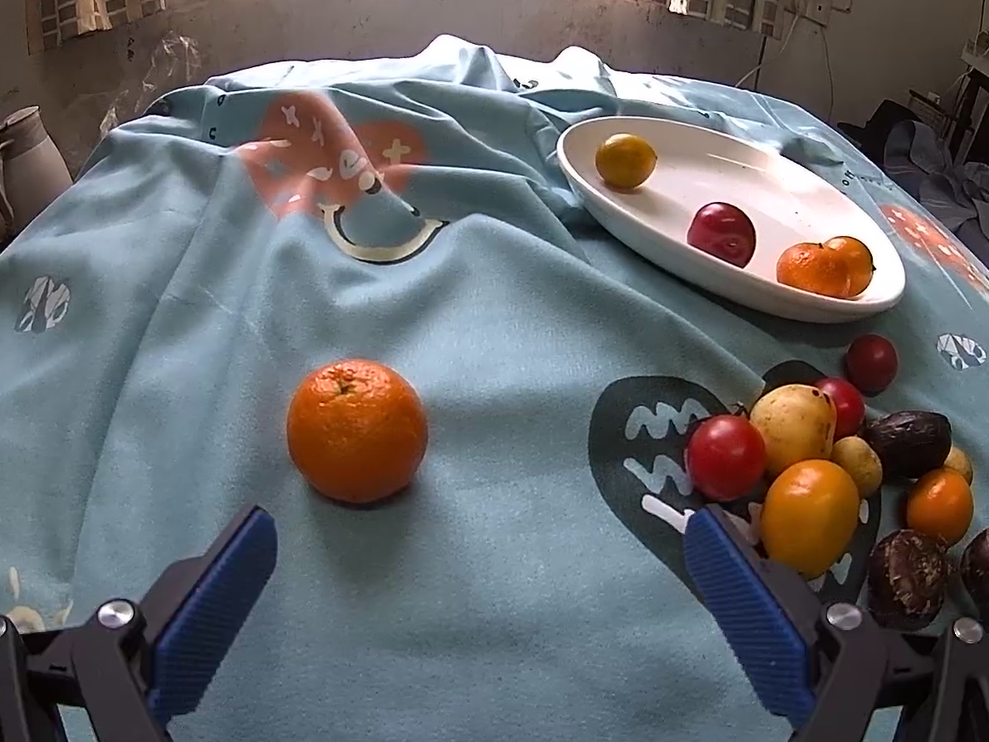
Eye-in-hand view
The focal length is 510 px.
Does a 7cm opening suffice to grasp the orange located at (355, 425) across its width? Yes
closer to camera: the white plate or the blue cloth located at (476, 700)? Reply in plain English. Closer: the blue cloth
